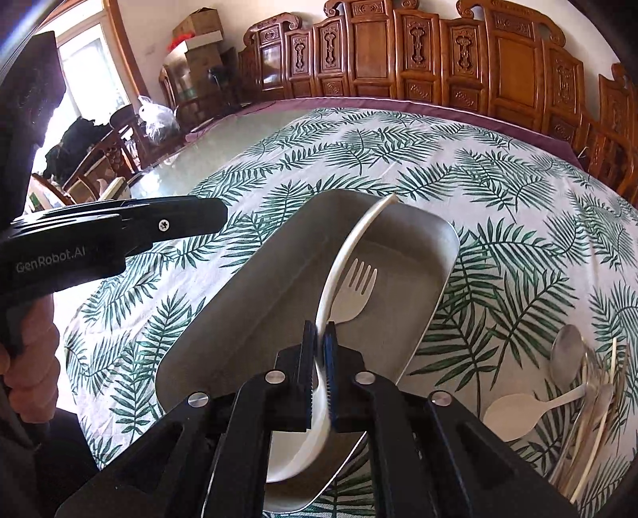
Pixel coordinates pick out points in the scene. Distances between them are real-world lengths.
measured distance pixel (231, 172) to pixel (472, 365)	44.1 cm
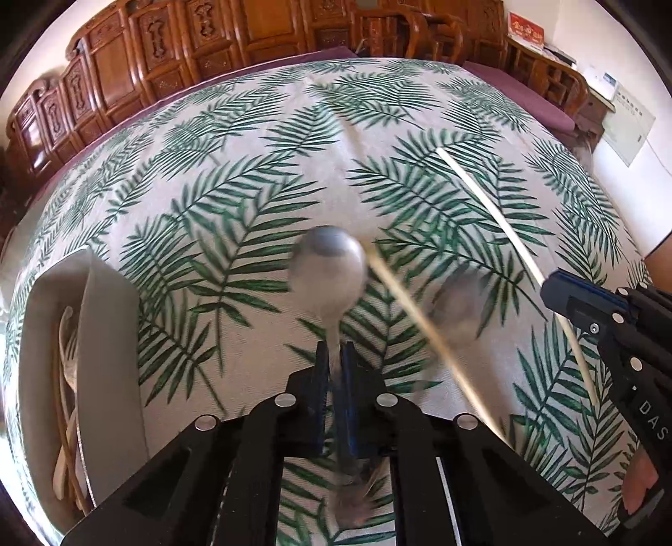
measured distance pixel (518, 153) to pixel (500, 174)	7.6 cm
